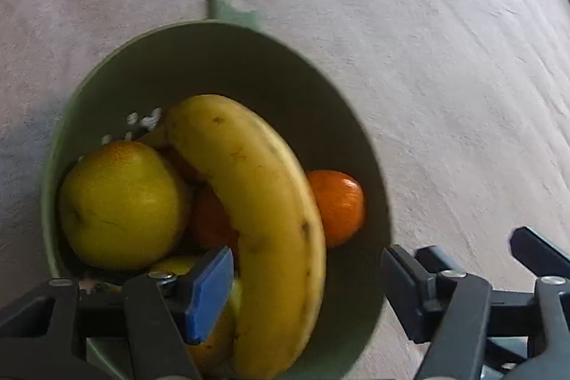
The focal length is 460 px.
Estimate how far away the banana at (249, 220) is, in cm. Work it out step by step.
Actual size: about 12.9 cm
Edge pixels: (201, 95), (300, 352)
Apparent size = sqrt((300 - 201)^2 + (352 - 95)^2) = 275 px
Distance from the camera = focal length * actual size / apparent size = 460 * 12.9 / 275 = 21.6 cm
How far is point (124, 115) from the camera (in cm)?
21.6
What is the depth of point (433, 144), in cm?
45.6
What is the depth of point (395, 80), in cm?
44.6
